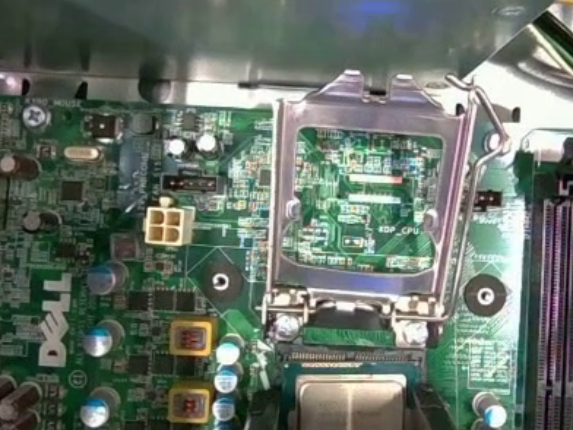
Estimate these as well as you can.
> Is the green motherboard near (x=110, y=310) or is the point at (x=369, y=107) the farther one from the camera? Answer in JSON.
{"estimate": "green motherboard near (x=110, y=310)"}
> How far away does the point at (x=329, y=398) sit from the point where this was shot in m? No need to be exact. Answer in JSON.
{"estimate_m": 0.16}
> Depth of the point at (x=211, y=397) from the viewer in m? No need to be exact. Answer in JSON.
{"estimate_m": 0.16}
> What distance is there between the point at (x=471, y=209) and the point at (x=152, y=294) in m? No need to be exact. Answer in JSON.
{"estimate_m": 0.09}
